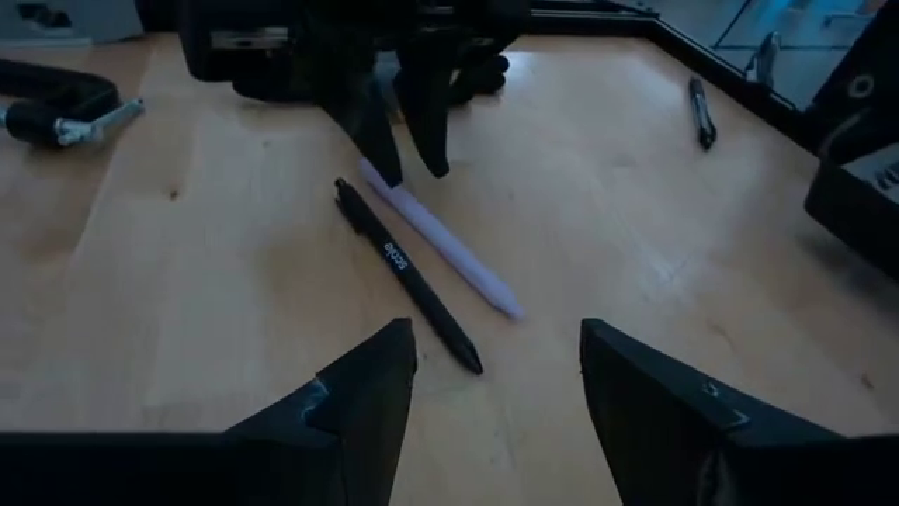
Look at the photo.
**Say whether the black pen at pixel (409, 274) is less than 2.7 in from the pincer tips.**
no

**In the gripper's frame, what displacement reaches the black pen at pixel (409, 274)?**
1.3 in left; 1.2 in down; 4.3 in forward

